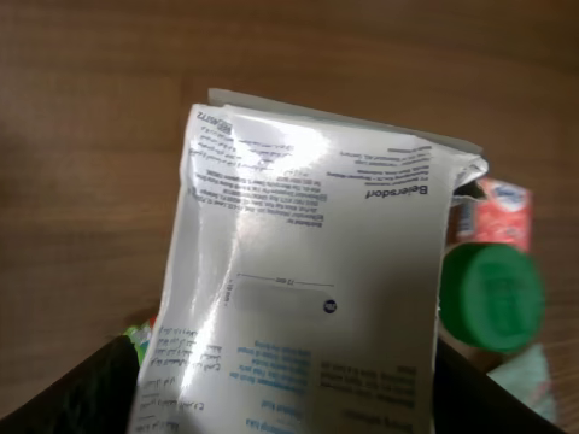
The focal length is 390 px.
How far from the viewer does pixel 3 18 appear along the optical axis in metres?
0.245

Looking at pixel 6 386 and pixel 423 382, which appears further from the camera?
pixel 6 386

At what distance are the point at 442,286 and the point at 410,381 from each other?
18.6 cm

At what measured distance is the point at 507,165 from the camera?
0.390 meters

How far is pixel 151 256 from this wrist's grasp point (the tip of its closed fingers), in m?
0.187

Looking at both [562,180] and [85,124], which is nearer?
[85,124]

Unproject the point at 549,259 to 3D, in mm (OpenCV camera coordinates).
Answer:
(258, 43, 395)

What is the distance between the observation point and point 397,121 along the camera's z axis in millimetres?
348

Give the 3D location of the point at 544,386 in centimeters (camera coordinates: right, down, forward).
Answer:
(21.3, 14.2, 33.1)

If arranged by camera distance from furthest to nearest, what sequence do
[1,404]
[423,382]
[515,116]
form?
[515,116] → [1,404] → [423,382]

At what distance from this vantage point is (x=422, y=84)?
1.195 feet

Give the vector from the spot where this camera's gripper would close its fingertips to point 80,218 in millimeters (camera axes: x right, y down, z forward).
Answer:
(-131, -33, 152)

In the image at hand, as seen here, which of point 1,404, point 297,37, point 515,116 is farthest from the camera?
point 515,116

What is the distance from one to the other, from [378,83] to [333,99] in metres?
0.049

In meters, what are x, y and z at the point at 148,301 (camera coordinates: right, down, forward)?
(-0.093, 0.056, 0.255)

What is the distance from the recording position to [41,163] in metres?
0.242

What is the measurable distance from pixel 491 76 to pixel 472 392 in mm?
411

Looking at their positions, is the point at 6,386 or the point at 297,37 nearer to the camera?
the point at 6,386

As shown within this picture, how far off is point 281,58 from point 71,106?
160 millimetres

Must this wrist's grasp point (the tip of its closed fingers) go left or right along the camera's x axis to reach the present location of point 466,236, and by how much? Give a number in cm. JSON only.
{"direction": "right", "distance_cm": 15.5}

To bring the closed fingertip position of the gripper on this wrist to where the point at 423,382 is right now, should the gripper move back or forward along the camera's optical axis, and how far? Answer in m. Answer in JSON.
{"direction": "back", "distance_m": 0.020}

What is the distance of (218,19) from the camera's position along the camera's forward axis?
0.982 feet

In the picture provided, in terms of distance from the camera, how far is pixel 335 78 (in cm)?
33.1

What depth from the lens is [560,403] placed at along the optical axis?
1.230 ft

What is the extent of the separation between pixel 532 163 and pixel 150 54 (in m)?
0.375

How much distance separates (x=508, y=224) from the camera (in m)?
0.336

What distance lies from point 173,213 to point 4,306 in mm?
114
